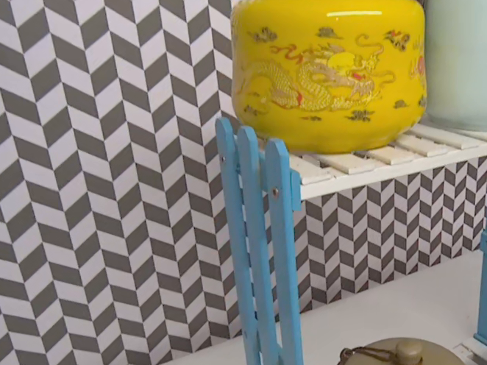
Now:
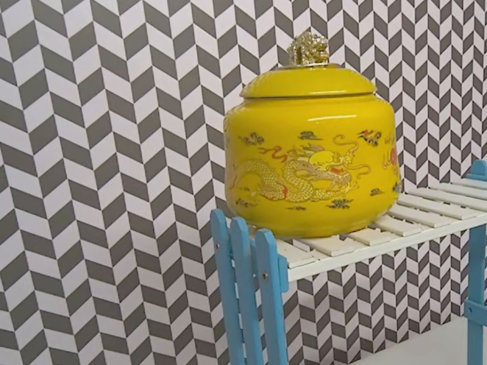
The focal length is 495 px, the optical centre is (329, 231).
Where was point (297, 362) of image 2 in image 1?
[304, 288]
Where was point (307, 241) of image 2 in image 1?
[320, 156]
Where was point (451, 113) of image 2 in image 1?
hidden
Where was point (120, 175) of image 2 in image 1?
[118, 81]
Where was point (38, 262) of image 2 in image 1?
[33, 171]
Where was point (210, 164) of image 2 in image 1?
[216, 74]
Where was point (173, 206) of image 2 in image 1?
[176, 118]
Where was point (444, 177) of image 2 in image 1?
hidden
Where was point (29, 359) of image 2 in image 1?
[28, 273]
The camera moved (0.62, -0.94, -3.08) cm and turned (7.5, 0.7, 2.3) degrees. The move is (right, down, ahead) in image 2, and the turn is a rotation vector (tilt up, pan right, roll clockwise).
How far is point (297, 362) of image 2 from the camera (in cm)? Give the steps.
In image 1: (304, 288)
Lens distortion: small, but non-square pixels can throw off triangulation
Depth ~ 72.3 cm
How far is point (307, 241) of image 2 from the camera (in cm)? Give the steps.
In image 1: (320, 156)
Lens distortion: small, but non-square pixels can throw off triangulation
Depth ~ 34.5 cm
